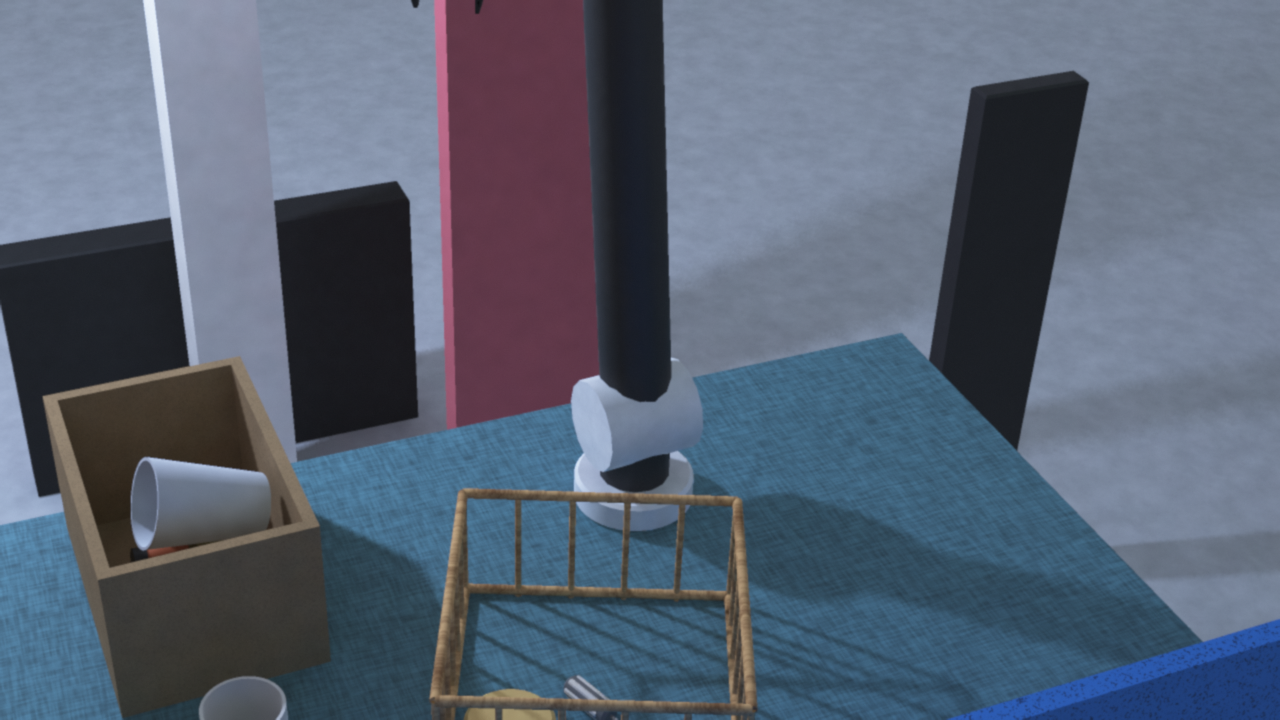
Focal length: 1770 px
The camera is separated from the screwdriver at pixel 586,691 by 167 cm.
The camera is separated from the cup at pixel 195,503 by 165 cm.
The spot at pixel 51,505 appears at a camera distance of 322 cm.
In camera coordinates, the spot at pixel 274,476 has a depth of 173 cm.
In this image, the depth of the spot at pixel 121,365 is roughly 316 cm.
